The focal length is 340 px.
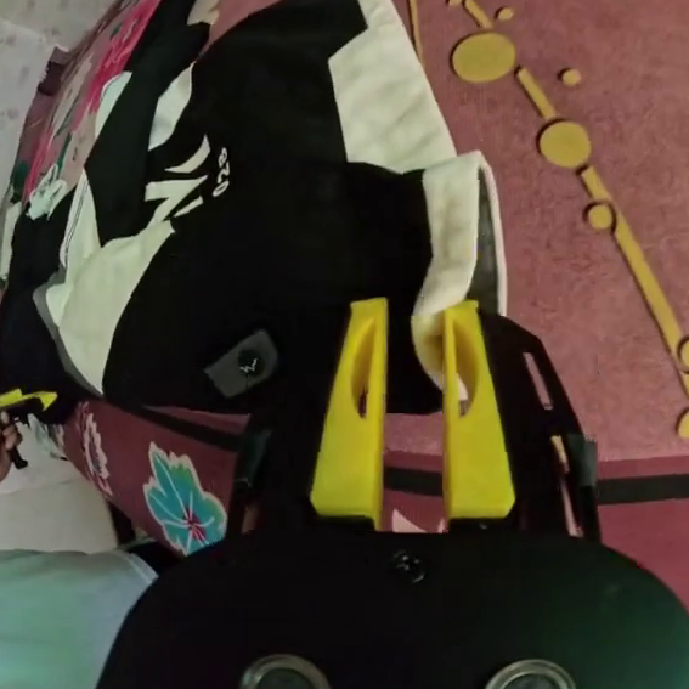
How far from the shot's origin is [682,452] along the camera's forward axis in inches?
4.98

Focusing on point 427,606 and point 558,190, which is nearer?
point 427,606

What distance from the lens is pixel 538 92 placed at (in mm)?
162

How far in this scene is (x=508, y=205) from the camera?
0.178 metres

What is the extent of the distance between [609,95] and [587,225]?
9.9 cm

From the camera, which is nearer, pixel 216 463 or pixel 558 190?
pixel 558 190

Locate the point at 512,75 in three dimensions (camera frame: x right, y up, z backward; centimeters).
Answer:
(11.1, 18.7, -17.0)

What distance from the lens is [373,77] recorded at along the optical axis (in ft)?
0.667

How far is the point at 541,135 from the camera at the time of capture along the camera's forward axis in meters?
0.164

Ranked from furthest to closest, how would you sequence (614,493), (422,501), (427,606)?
(422,501) > (614,493) > (427,606)

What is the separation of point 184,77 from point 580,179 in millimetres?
461

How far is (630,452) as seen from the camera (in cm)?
14.4

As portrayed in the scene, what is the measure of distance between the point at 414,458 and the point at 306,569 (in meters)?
0.176

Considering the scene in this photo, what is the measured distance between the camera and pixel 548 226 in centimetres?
16.6

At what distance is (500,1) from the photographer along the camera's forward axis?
0.168 m

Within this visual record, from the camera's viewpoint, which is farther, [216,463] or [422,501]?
[216,463]

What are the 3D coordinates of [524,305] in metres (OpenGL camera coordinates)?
(0.102, 0.021, -0.176)

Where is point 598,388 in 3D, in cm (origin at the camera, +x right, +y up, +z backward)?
(13.9, -2.8, -15.4)

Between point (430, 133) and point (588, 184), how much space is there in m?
0.106

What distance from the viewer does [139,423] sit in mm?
402

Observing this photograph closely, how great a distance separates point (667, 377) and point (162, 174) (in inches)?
18.80

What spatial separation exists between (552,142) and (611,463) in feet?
0.656

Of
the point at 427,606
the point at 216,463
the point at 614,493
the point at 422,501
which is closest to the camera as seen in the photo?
the point at 427,606
